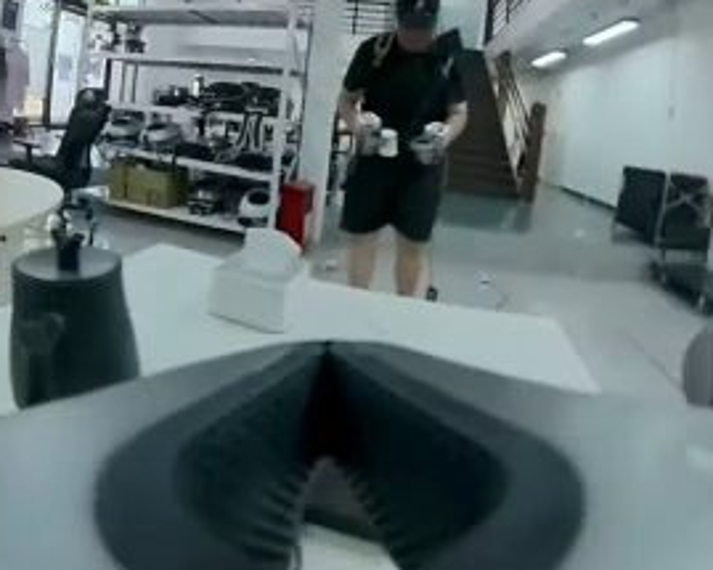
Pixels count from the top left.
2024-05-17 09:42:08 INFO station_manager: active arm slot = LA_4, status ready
### Find the distance between the kettle at (70, 327) and the camera. No need to be exact. Don't use digits.
One foot.

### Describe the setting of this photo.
A bright indoor workshop or lab

### Could you estimate how far the surface at (176, 144) is from the camera? No need to be exact. Don't use digits.
Nine feet.

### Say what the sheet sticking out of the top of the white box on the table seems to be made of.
Thin tissue paper

### Say the depth of the surface at (557, 295). No need to be exact. Don't use digits.
Nine feet.

### Assess if the surface at (666, 59) is at a larger distance from the camera than the surface at (621, 62).
No.

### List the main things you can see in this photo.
A person in a cap, a white table with a tissue box and a dark pot-like container, loaded shelves, an office chair, a red bin and a staircase are in view.

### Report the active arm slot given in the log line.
The active arm slot is LA_4.

